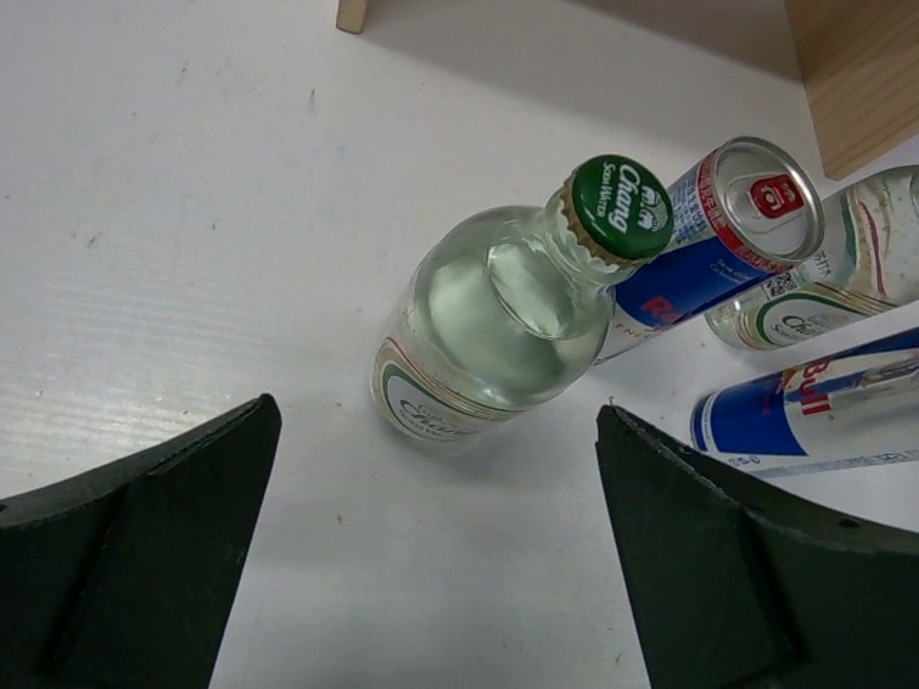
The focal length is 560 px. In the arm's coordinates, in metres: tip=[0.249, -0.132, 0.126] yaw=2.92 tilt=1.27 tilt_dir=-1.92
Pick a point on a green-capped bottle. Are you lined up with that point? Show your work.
Green-capped bottle: pixel (496, 309)
Going straight down, the gripper lands at: (351, 473)
Offset right in the picture: about 0.014 m
Offset up in the picture: about 0.029 m
Picture right, in the arm's axes = (cos(yaw), sin(yaw)) = (cos(2.92), sin(2.92)) = (-0.976, 0.220)
Picture up, in the arm's axes = (-sin(yaw), cos(yaw)) = (-0.220, -0.976)
Move = offset right * picture right + offset up * picture up = 0.014 * (-0.976, 0.220) + 0.029 * (-0.220, -0.976) = (-0.020, -0.025) m
New position = tip + move = (0.249, -0.132) + (-0.020, -0.025) = (0.229, -0.157) m
Length of the move = sqrt((-0.020)^2 + (-0.025)^2) = 0.032 m
Lined up (within 0.02 m)? 0.032 >= 0.02, so no
